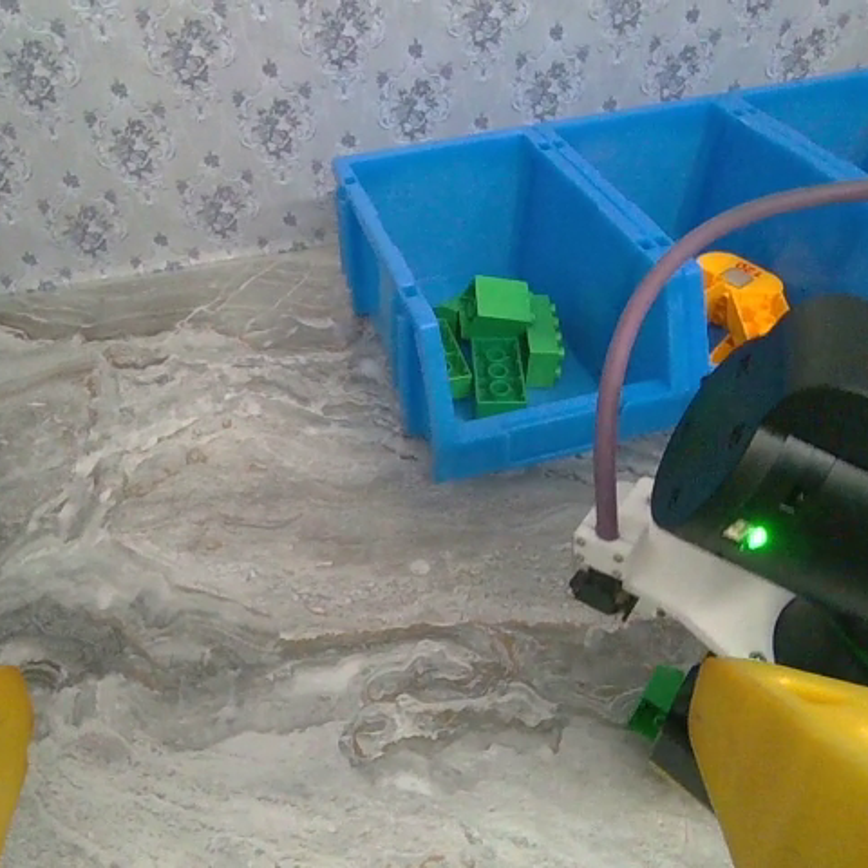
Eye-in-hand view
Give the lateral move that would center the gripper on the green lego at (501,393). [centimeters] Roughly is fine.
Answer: 9 cm right, more or less.
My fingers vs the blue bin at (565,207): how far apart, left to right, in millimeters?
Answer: 139 mm right.
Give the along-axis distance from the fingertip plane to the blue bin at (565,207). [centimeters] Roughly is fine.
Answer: That'd be 42 cm.
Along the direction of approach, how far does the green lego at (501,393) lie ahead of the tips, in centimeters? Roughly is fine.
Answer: Approx. 35 cm.
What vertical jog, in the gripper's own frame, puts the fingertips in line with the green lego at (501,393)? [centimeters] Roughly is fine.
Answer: Move the gripper 10 cm down.
